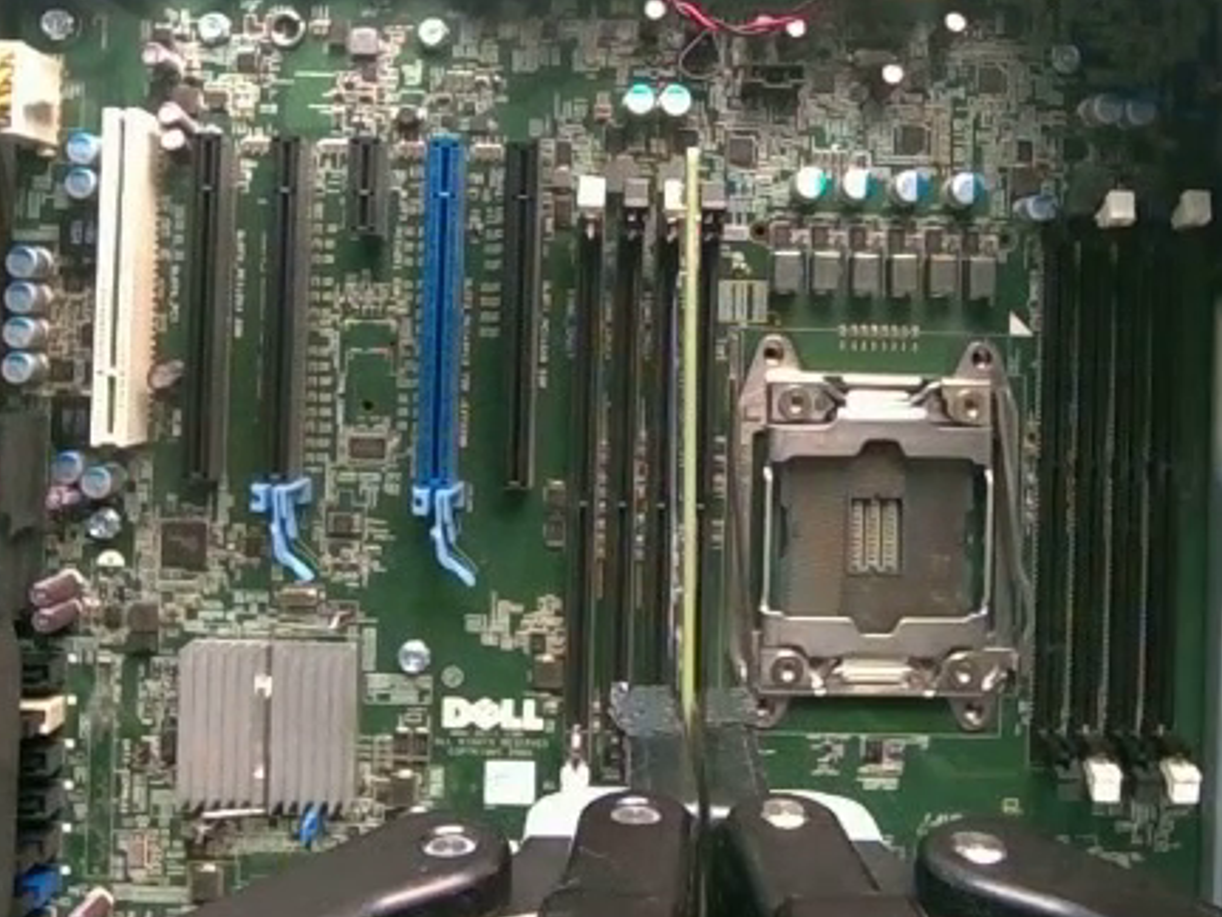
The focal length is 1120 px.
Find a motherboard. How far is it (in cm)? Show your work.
Location: (510, 358)
Edges: (59, 449), (1200, 397)
Size in the image = √((1200 − 59)² + (449 − 397)²) = 1142 px
True size ≈ 30.5 cm
Distance from the camera = focal length × true size / size in the image = 1120 × 30.5 / 1142 = 29.9 cm
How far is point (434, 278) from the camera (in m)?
0.290
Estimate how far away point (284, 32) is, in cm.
29.7
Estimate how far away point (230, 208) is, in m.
0.294
